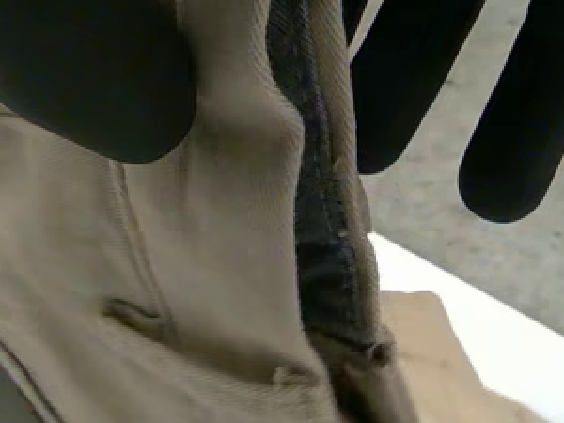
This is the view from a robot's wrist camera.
Prompt: i need the depth for the spot at pixel [8, 399]
Response: 13.0 inches

Prompt: Give the depth of the spot at pixel [534, 247] relative to the camera.
Response: 25.3 inches

Prompt: Out of the spot at pixel [2, 386] and the spot at pixel [403, 173], which one is the farther away?
Response: the spot at pixel [403, 173]

